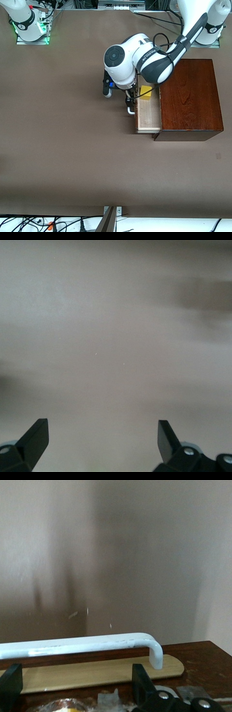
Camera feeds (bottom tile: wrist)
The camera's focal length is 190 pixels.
planar gripper move to the handle at (60, 647):
1.3cm left; 2.4cm up.
